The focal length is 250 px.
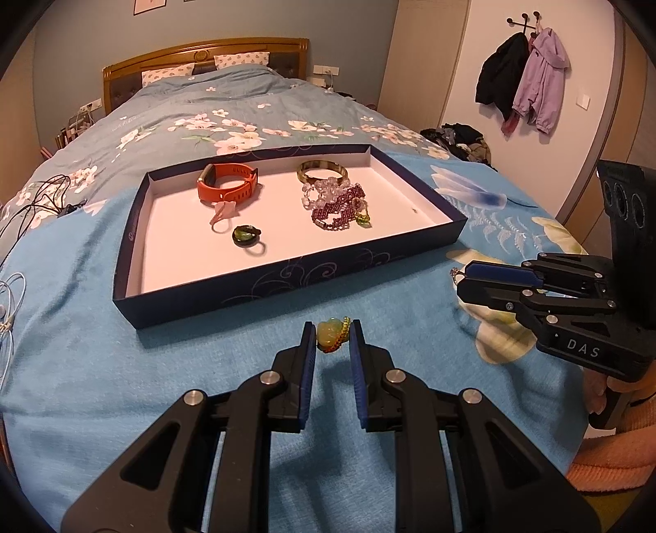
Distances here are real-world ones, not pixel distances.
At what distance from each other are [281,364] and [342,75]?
2.610m

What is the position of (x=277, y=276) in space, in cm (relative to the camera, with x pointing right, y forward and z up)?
(-3.3, 15.5, -0.8)

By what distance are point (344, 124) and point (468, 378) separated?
903 mm

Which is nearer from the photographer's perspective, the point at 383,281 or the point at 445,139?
the point at 383,281

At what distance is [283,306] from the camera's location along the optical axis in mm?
163

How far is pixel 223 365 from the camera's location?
12.7cm

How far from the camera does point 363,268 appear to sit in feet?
0.634

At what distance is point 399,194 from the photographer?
0.293m

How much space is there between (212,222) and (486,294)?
222 mm

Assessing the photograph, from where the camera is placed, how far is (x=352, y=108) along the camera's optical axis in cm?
103.2

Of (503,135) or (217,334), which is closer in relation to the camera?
(217,334)

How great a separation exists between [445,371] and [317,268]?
110 mm

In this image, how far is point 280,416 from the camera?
66 millimetres

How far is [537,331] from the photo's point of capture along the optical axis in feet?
0.318

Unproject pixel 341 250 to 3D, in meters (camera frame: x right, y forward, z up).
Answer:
(0.007, 0.165, 0.009)

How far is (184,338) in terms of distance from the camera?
0.438 feet

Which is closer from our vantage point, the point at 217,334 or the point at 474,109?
the point at 217,334

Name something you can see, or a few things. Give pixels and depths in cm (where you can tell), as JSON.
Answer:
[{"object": "orange watch band", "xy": [228, 187]}, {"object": "green pendant", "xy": [330, 334], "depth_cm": 12.2}, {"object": "green ring", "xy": [246, 236]}, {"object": "dark blue tray", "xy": [287, 283], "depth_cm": 16.5}, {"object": "gold bangle", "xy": [322, 171]}]
